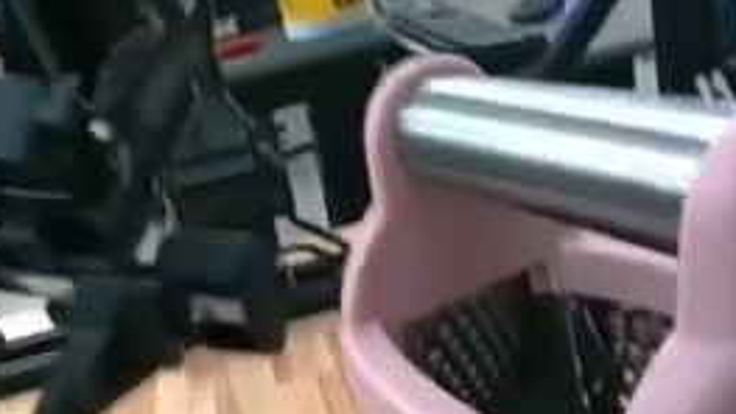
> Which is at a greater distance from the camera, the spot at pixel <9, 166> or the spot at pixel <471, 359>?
The spot at pixel <9, 166>
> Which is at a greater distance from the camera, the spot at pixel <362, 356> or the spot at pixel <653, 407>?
The spot at pixel <362, 356>
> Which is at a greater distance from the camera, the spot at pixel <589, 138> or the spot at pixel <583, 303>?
The spot at pixel <583, 303>
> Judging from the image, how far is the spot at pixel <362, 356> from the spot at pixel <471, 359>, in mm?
About 36 mm
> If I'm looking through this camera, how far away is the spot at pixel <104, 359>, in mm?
About 323 mm
